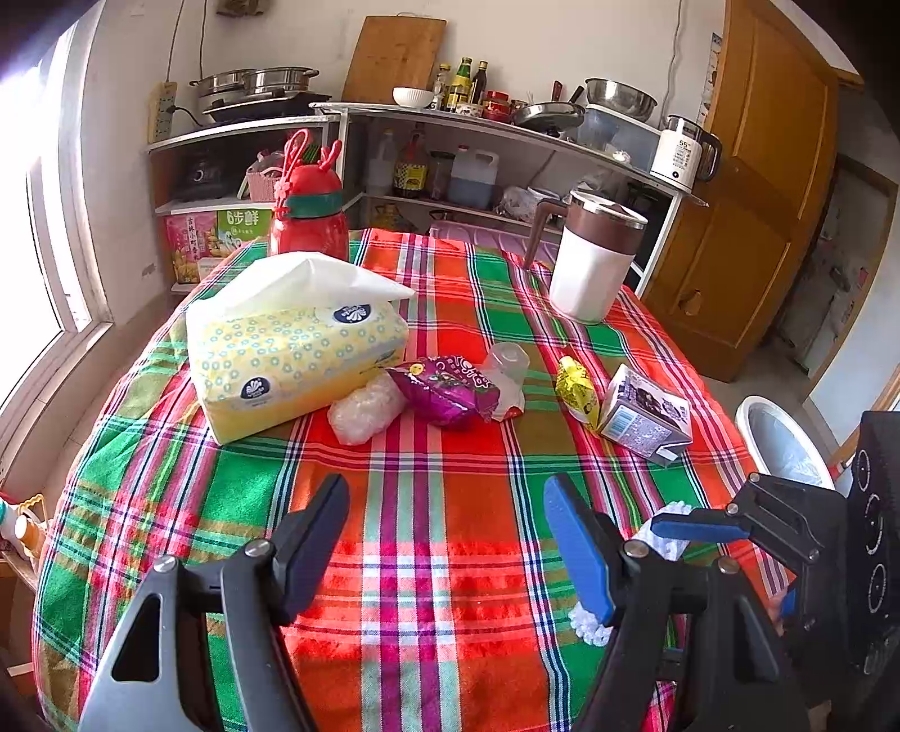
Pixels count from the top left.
**If you scanned the image starting at its left edge, which would you reach last, the white jug or the red bottle at (309,220)?
A. the white jug B. the red bottle**
A. the white jug

**If the white jug were pushed to the right in the image, would it end up nearer the photo's centre?
A. yes B. no**
B. no

**Assuming x increases rightward, does the purple carton at (644,420) have a smaller x-coordinate than the image's centre pixel?
A. no B. yes**
A. no

**Scanning the picture right to left like Arabic text, which would you reach first, the yellow tissue pack or the yellow packet at (576,388)?
A. the yellow tissue pack B. the yellow packet**
B. the yellow packet

**Which way should the gripper drift, left or right, to bump into the yellow tissue pack?
A. left B. right**
A. left

**Would the yellow tissue pack need a longer hook than the red bottle at (309,220) to pull it in to the camera?
A. no B. yes**
A. no

